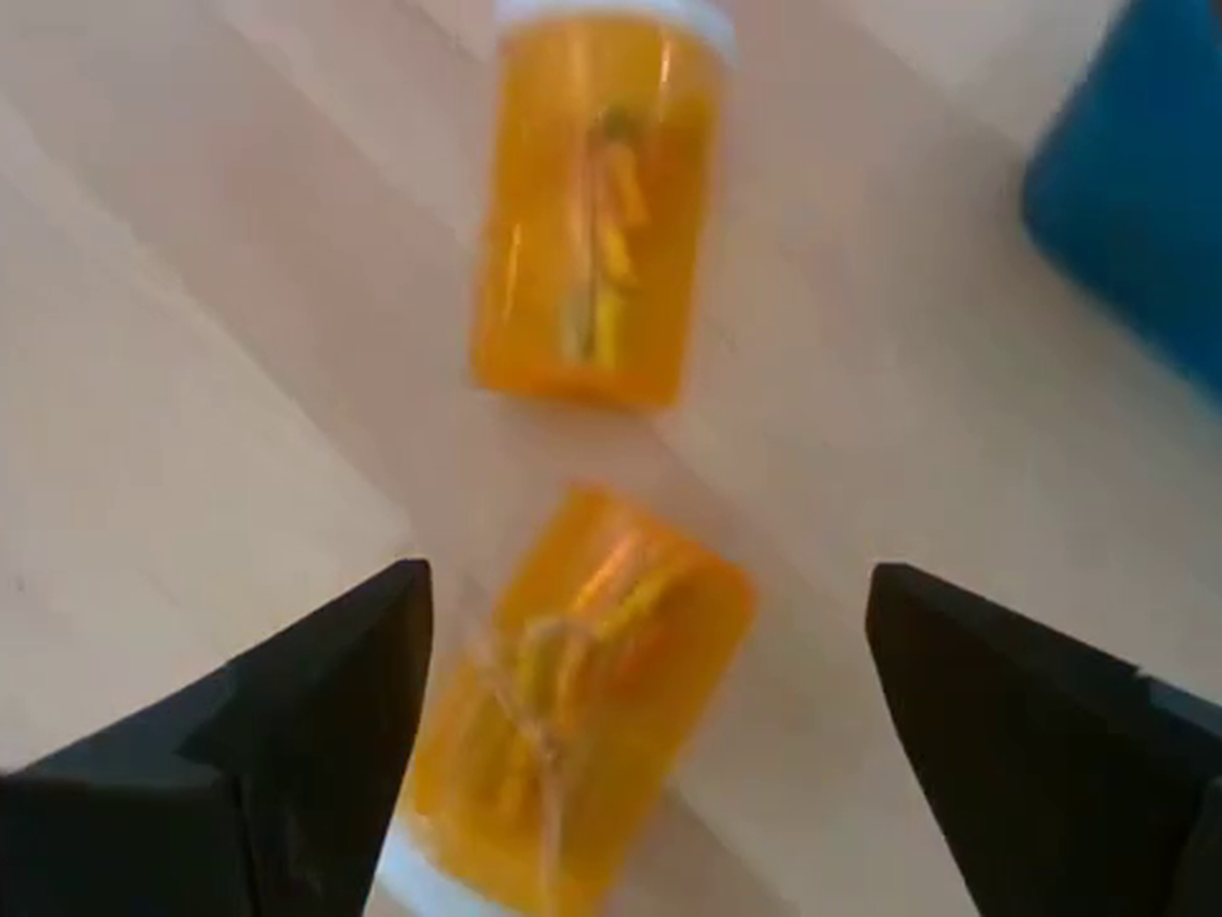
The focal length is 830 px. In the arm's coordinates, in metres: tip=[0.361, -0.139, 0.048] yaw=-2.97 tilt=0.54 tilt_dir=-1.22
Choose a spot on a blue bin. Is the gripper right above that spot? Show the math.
Blue bin: pixel (1207, 205)
Going straight down, the gripper lands at: (658, 600)
Offset right in the picture ≈ 0.082 m
Offset up in the picture ≈ 0.059 m
Picture right, in the arm's axes = (cos(yaw), sin(yaw)) = (cos(-2.97), sin(-2.97)) = (-0.985, -0.171)
Picture up, in the arm's axes = (-sin(yaw), cos(yaw)) = (0.171, -0.985)
Move = offset right · picture right + offset up · picture up = 0.082 · (-0.985, -0.171) + 0.059 · (0.171, -0.985) = (-0.071, -0.072) m
New position = tip + move = (0.361, -0.139) + (-0.071, -0.072) = (0.290, -0.211) m
Distance to move = √((-0.071)² + (-0.072)²) = 0.101 m
Lined up (within 0.02 m)? 0.101 ≥ 0.02, so no
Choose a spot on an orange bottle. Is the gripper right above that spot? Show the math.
Orange bottle: pixel (609, 62)
Going straight down, the gripper lands at: (658, 600)
Offset right in the picture ≈ -0.007 m
Offset up in the picture ≈ 0.089 m
Picture right, in the arm's axes = (cos(yaw), sin(yaw)) = (cos(-2.97), sin(-2.97)) = (-0.985, -0.171)
Picture up, in the arm's axes = (-sin(yaw), cos(yaw)) = (0.171, -0.985)
Move = offset right · picture right + offset up · picture up = -0.007 · (-0.985, -0.171) + 0.089 · (0.171, -0.985) = (0.022, -0.086) m
New position = tip + move = (0.361, -0.139) + (0.022, -0.086) = (0.383, -0.225) m
Distance to move = √(0.022² + (-0.086)²) = 0.089 m
Lined up (within 0.02 m)? 0.089 ≥ 0.02, so no
